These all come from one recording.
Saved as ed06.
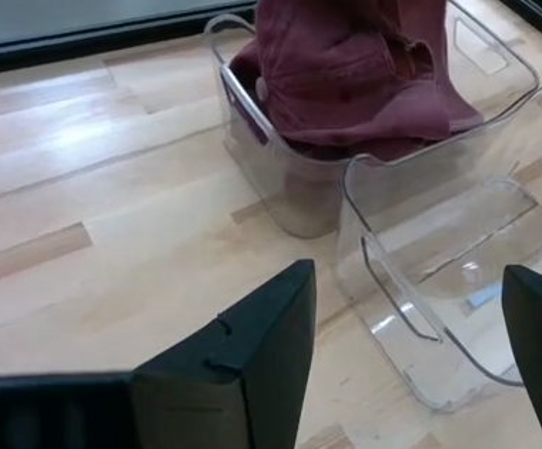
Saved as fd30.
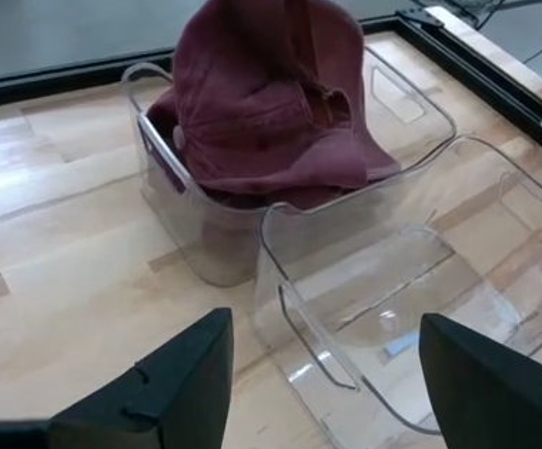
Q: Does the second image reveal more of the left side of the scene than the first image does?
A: No.
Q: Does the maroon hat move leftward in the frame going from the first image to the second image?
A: Yes.
